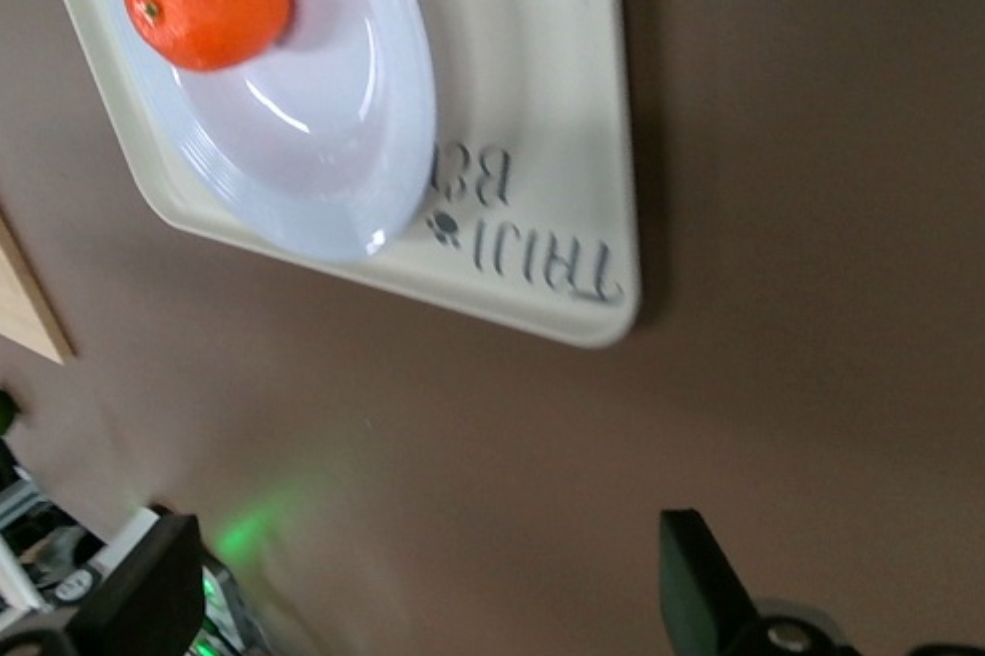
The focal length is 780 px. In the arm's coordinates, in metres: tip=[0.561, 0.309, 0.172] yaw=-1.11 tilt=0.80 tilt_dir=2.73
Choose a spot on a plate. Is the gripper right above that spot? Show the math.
Plate: at (307, 137)
Spot straight below the gripper: (744, 193)
Gap right in the picture: about -0.225 m
Gap up in the picture: about -0.041 m (measured in the arm's xy plane; from this camera angle, the point appears above the landing spot)
Picture right, in the arm's axes = (cos(yaw), sin(yaw)) = (cos(-1.11), sin(-1.11)) = (0.445, -0.896)
Picture up, in the arm's axes = (-sin(yaw), cos(yaw)) = (0.896, 0.445)
Move = gap right * picture right + gap up * picture up = -0.225 * (0.445, -0.896) + (-0.041) * (0.896, 0.445) = (-0.137, 0.183) m
New position = tip + move = (0.561, 0.309) + (-0.137, 0.183) = (0.424, 0.492) m
Distance to move = sqrt((-0.137)^2 + 0.183^2) = 0.229 m
Lined up (within 0.02 m)? 0.229 >= 0.02, so no
